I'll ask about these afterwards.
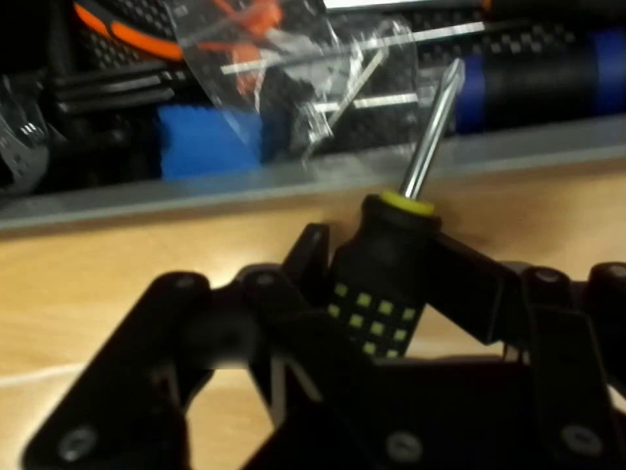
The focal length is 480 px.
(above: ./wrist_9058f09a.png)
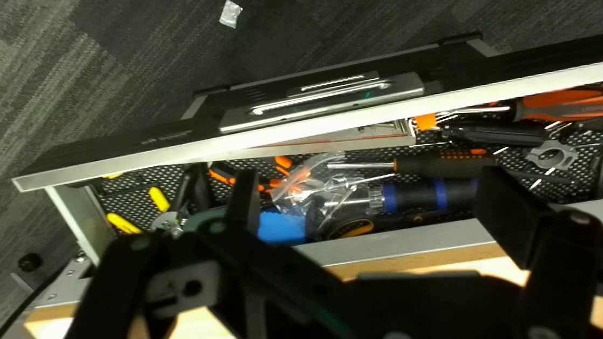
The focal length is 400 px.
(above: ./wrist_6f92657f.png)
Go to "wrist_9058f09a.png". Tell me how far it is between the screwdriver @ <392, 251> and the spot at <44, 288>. That's roughly 16.1 centimetres.
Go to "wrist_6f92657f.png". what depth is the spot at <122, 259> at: Maybe 9.9 centimetres.
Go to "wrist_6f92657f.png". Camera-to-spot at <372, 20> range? Depth: 116.4 centimetres.
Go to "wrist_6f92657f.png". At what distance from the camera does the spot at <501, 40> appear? About 116.9 centimetres.
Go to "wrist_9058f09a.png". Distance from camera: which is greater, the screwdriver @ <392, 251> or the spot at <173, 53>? The spot at <173, 53> is more distant.
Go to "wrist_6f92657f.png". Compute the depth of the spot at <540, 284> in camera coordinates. Estimated at 8.1 centimetres.
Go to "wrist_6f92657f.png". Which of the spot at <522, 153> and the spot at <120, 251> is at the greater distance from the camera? The spot at <522, 153>, it's more distant.
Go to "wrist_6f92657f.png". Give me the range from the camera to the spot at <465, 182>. The spot at <465, 182> sits about 48.2 centimetres away.
